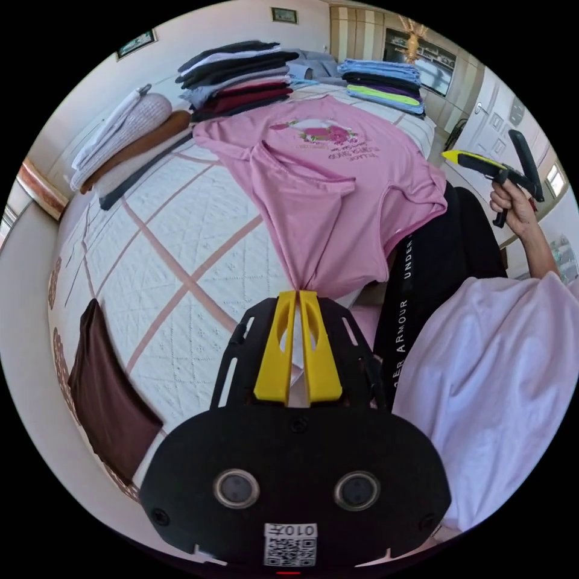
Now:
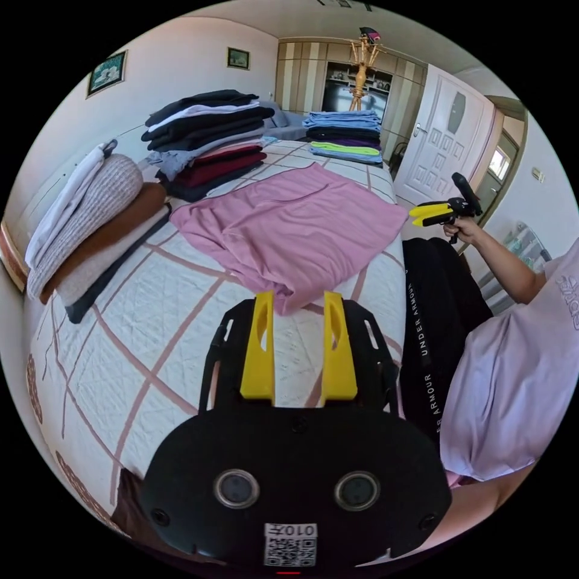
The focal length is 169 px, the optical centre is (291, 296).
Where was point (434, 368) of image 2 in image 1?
[413, 295]
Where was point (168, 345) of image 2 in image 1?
[160, 206]
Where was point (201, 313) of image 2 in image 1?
[189, 185]
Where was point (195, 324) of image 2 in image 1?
[182, 191]
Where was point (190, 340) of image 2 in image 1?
[174, 201]
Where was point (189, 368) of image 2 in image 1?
[165, 217]
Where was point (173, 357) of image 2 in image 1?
[159, 213]
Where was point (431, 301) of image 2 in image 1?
[430, 227]
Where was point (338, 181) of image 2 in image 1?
[356, 112]
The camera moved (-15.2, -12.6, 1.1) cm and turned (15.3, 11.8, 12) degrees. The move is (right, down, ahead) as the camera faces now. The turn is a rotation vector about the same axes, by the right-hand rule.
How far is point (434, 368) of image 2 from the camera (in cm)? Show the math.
Match in image 1: (413, 295)
Lens distortion: too large to triangulate
Depth ≈ 26.6 cm
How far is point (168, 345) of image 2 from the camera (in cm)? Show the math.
Match in image 1: (160, 206)
Lens distortion: too large to triangulate
Depth ≈ 20.8 cm
